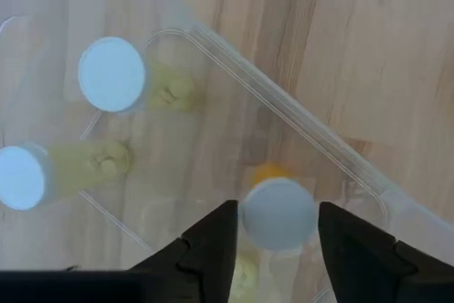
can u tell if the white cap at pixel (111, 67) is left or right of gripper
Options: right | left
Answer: left
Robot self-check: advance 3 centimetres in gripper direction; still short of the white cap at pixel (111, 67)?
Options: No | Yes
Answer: No
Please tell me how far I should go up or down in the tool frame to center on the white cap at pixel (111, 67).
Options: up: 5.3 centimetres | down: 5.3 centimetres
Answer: up: 5.3 centimetres
